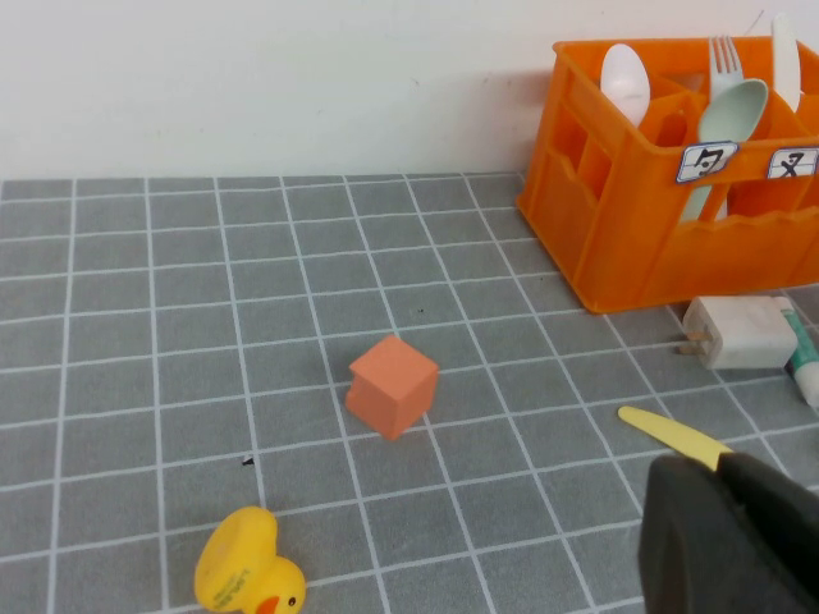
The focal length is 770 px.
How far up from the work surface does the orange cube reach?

I'd say 3.8 cm.

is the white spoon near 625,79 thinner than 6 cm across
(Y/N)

Y

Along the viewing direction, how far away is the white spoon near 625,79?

Approximately 50.7 cm.

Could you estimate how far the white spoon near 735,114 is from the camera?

Close to 45.9 cm.

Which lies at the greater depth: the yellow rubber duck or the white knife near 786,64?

My answer is the white knife.

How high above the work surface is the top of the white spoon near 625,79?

It reaches 15.9 cm.

